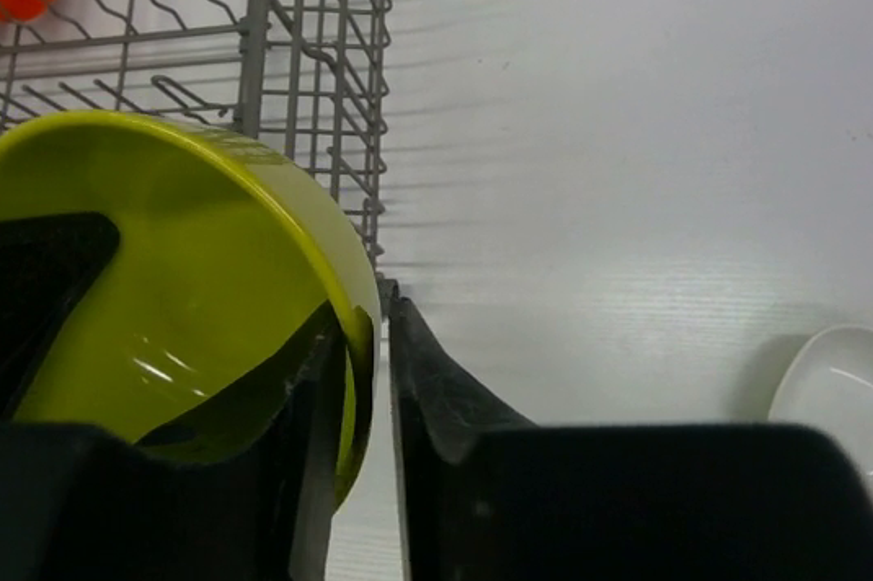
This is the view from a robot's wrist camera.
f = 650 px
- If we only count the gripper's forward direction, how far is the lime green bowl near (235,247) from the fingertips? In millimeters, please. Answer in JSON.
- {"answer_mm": 33}
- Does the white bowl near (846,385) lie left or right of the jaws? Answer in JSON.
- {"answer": "right"}
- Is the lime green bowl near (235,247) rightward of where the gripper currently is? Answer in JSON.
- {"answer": false}
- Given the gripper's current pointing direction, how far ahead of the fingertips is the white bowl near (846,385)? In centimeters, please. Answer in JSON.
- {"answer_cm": 9.5}
